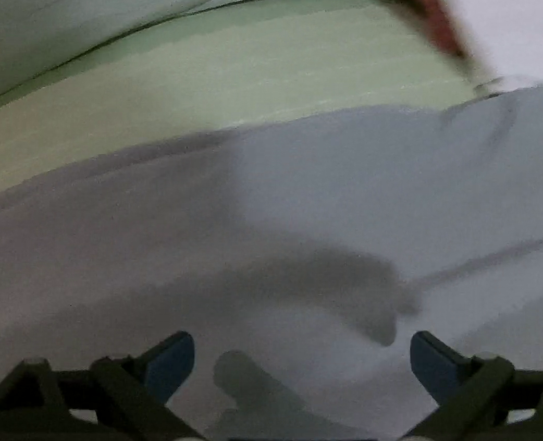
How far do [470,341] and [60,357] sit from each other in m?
0.208

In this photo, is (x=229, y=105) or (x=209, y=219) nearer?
(x=209, y=219)

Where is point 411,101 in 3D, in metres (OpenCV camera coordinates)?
(0.117, -0.102, 0.301)

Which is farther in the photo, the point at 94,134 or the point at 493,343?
the point at 94,134

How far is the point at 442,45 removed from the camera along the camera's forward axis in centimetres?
37.4

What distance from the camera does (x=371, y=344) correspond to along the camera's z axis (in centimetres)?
16.7

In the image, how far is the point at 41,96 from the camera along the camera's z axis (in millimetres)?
397

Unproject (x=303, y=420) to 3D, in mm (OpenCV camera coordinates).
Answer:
(12, 84, 147)

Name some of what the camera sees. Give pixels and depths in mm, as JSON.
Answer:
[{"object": "sweatpants", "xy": [298, 212], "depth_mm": 221}]

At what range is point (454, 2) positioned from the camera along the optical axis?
1.060 feet

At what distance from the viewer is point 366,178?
235 mm

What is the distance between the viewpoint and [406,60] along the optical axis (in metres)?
0.350

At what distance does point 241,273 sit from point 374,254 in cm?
7.0

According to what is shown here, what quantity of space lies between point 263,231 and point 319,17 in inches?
13.27

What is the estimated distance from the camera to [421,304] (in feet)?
0.583

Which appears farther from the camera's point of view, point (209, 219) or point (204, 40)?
point (204, 40)

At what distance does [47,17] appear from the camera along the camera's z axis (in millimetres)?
338

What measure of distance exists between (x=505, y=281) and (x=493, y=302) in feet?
0.056
